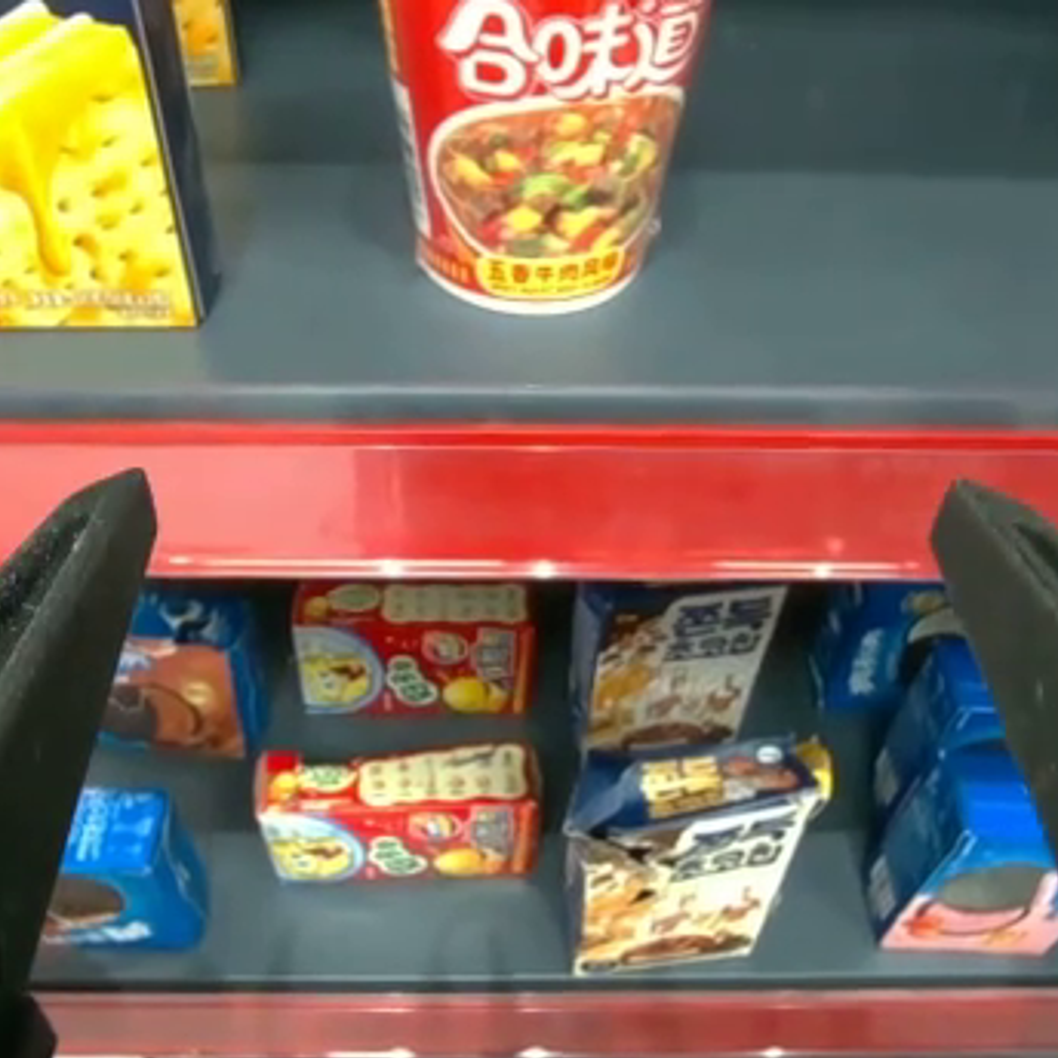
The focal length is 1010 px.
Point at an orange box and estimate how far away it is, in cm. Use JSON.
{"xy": [407, 647], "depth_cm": 61.9}
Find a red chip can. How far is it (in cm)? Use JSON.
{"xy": [542, 81], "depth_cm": 23.4}
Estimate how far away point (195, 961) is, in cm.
55.3
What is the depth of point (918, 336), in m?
0.28
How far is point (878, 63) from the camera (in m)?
0.41
